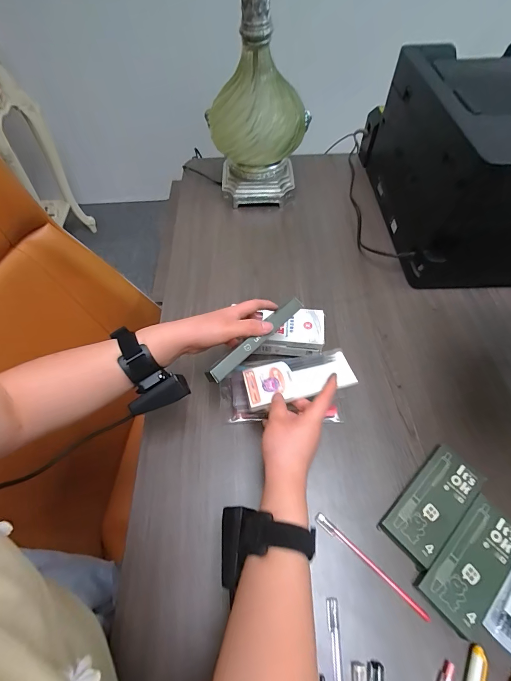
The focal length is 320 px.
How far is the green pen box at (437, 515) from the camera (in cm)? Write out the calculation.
Opposite edges: (466, 463), (401, 547)
Real size: about 13.8 cm
Size in the image = sqrt((466 - 401)^2 + (547 - 463)^2) = 106 px
Distance = focal length * real size / size in the image = 320 * 13.8 / 106 = 41.7 cm
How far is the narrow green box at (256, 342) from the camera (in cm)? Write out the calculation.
Opposite edges: (209, 380), (299, 300)
Real size: about 15.0 cm
Size in the image = sqrt((299 - 209)^2 + (380 - 300)^2) = 120 px
Distance = focal length * real size / size in the image = 320 * 15.0 / 120 = 40.0 cm
